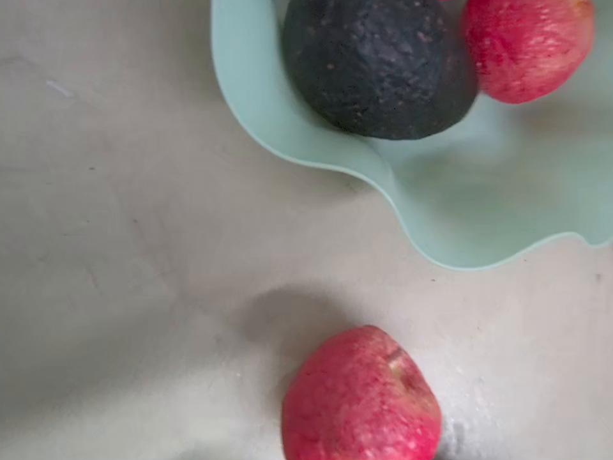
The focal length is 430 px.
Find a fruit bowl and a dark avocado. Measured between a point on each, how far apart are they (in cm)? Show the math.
Fruit bowl: pixel (557, 166), depth: about 20.1 cm
Dark avocado: pixel (374, 49), depth: about 13.7 cm
Gap across the image: about 8.9 cm
Depth gap = 20.1 - 13.7 = 6.4 cm
Distance = sqrt(gap across the image^2 + depth gap^2) = sqrt(8.9^2 + 6.4^2) = 11.0 cm
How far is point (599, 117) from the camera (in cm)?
20.8
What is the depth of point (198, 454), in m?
0.168
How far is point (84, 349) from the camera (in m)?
0.157
